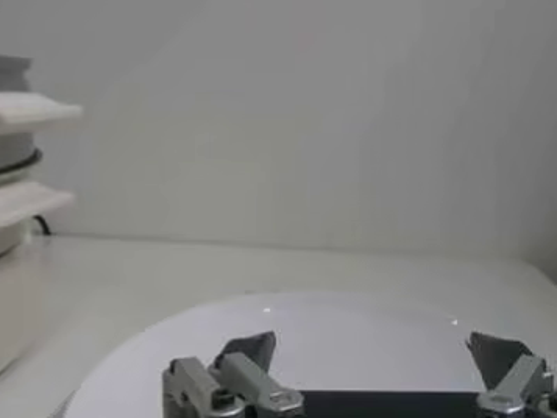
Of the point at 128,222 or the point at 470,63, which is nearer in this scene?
the point at 470,63

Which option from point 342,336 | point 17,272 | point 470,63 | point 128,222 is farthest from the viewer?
point 128,222

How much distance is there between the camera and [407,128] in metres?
0.65

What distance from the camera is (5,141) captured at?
36.6cm

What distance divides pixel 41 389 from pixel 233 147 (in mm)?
367

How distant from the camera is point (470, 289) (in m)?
0.58

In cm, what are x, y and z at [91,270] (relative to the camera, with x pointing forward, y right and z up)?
(60.9, -20.8, -7.0)

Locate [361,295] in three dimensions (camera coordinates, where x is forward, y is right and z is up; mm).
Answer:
(477, 79, -82)

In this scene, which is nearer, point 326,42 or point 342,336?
point 342,336

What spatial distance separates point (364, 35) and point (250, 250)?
309 mm

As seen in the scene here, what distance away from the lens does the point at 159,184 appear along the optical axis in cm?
68.9

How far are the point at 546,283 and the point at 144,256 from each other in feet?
1.66

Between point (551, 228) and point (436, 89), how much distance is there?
255 mm

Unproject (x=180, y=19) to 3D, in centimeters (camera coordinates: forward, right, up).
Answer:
(63.5, -11.4, 22.5)

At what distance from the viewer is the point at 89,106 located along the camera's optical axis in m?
0.67

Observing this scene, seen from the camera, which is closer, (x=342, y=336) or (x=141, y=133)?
(x=342, y=336)

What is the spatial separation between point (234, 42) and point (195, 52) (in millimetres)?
49

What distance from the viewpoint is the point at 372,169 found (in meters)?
0.66

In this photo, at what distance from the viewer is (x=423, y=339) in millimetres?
430

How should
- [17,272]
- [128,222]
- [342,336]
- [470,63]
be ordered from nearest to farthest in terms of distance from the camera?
1. [17,272]
2. [342,336]
3. [470,63]
4. [128,222]

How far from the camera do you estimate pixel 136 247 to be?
0.69 m

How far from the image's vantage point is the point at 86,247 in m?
0.68

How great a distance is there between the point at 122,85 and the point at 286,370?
1.398 ft
